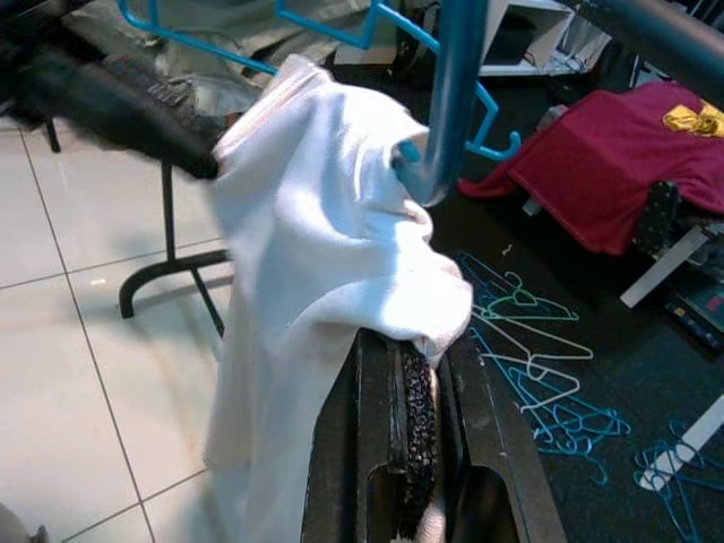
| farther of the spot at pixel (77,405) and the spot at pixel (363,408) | spot at pixel (77,405) |
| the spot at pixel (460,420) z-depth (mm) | 71 |
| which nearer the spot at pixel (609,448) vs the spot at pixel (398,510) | spot at pixel (398,510) |
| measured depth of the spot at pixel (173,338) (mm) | 1019 |
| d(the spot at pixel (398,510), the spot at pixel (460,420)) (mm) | 16 |
